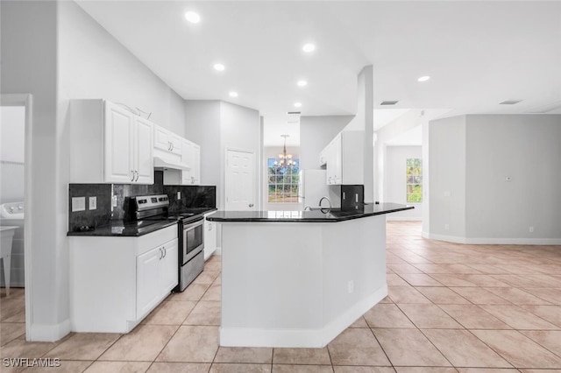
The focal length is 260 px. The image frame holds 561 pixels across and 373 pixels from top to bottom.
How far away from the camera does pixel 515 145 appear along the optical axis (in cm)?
595

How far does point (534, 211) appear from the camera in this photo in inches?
233

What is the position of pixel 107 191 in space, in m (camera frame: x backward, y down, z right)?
(-2.82, 0.05, -1.90)

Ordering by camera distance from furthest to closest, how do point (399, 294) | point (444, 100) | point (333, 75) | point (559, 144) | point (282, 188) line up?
1. point (282, 188)
2. point (559, 144)
3. point (444, 100)
4. point (333, 75)
5. point (399, 294)

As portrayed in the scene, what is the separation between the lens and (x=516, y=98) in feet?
16.0

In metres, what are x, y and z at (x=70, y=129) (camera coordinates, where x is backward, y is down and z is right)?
(-2.31, -0.52, -1.90)

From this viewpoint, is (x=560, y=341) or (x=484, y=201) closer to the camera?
(x=560, y=341)

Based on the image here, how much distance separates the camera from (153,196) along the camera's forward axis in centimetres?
363

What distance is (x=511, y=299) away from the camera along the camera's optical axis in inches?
122

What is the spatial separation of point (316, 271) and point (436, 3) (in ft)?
8.69

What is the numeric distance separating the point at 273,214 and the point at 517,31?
3.27 meters

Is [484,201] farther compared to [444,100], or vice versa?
[484,201]

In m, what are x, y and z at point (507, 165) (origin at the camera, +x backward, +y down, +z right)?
(-5.96, -0.50, 5.27)

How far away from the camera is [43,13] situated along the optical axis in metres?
2.20

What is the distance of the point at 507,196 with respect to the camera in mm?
5977

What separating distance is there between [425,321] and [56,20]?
4.42 m

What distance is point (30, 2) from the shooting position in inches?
86.4

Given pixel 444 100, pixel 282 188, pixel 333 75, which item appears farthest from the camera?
pixel 282 188

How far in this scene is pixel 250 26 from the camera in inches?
107

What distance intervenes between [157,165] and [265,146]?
763 cm

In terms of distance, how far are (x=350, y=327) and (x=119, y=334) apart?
2.13 meters

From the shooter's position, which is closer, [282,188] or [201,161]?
[201,161]

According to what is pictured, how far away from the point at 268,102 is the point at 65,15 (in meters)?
3.38
